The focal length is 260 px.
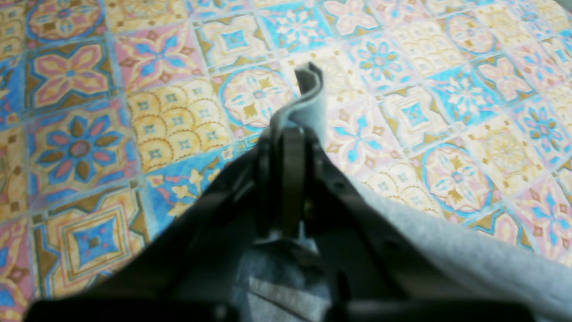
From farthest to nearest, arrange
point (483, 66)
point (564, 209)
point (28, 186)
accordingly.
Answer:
1. point (483, 66)
2. point (564, 209)
3. point (28, 186)

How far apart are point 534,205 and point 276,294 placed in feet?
1.02

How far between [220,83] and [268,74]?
58 millimetres

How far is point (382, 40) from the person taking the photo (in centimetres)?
36.6

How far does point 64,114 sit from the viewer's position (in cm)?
26.2

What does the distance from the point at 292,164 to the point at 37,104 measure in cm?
31.0

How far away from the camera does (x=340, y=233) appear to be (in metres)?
0.08

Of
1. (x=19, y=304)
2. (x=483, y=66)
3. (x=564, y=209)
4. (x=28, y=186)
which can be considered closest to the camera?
(x=19, y=304)

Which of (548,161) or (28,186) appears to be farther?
(548,161)

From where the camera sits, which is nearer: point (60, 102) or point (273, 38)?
point (60, 102)

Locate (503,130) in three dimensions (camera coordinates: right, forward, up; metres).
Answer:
(0.280, 0.329, 0.039)

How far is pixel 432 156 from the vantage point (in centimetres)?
30.0

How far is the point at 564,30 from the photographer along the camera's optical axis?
433 millimetres

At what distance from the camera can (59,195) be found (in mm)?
231

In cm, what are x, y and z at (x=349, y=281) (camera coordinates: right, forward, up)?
(1.8, 7.1, -3.3)

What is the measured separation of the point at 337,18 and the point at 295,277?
0.35 meters

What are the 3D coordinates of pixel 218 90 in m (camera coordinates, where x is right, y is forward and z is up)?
(-0.077, 0.295, 0.080)

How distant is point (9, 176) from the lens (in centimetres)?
23.3

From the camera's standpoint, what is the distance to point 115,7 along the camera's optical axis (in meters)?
0.32

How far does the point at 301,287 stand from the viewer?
0.20 m

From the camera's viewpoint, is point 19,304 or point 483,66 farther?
point 483,66

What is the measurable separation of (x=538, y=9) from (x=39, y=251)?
0.78 metres
